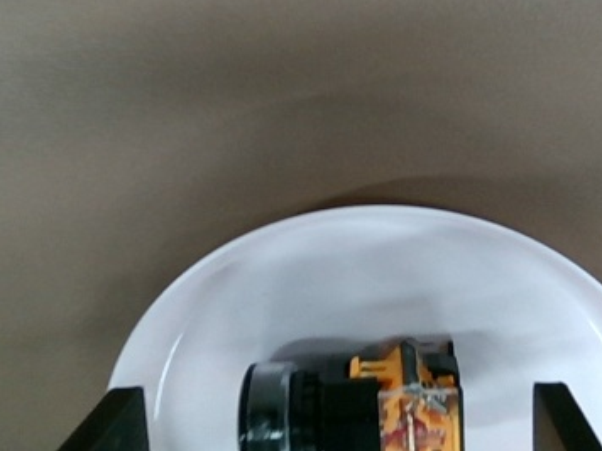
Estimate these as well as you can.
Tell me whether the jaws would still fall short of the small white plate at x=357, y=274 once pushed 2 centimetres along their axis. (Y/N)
Y

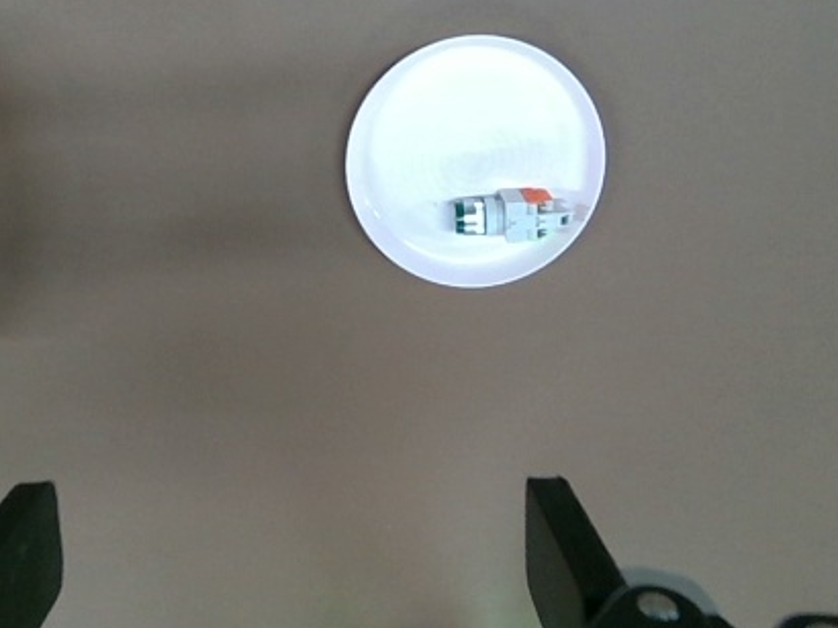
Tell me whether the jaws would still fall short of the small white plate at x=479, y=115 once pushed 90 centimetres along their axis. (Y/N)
N

